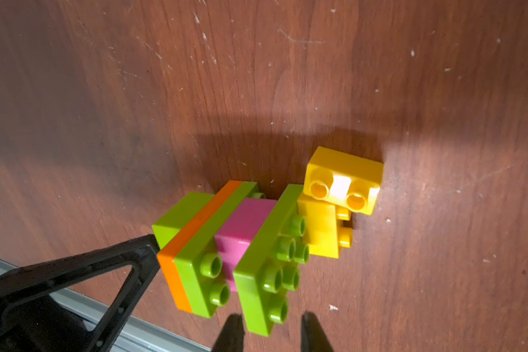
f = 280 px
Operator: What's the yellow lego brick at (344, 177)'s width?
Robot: 0.031 meters
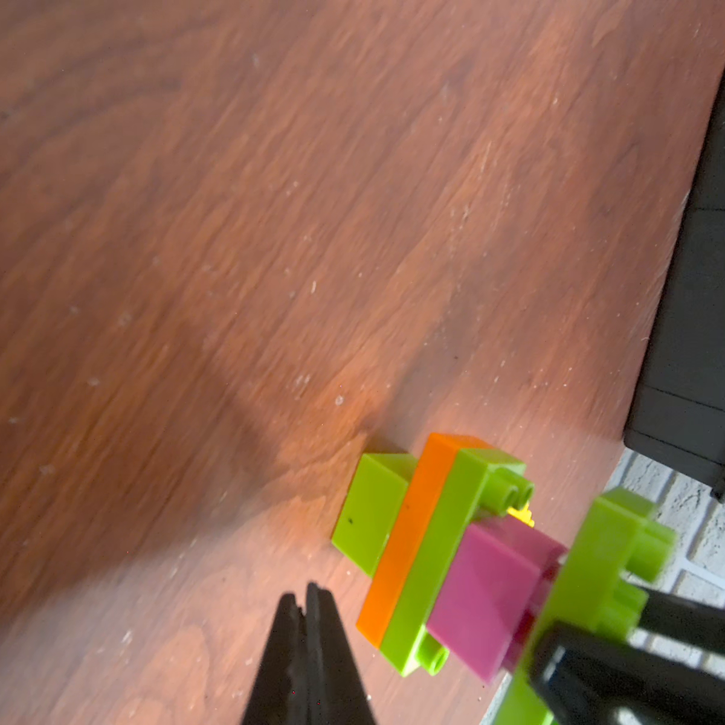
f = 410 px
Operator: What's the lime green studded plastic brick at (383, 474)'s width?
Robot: 0.017 meters
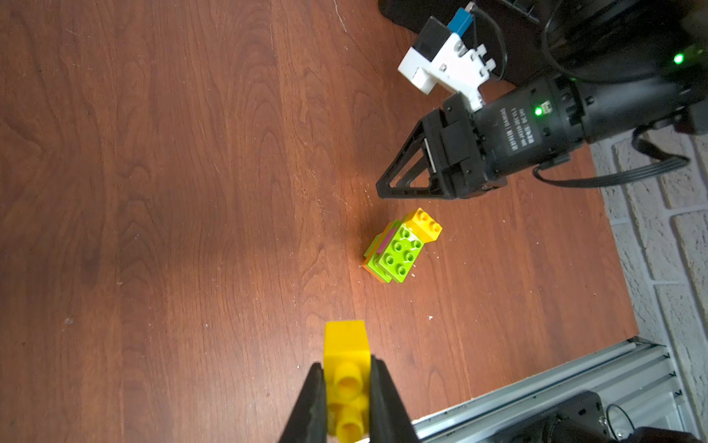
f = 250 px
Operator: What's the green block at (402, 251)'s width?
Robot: 0.035 meters
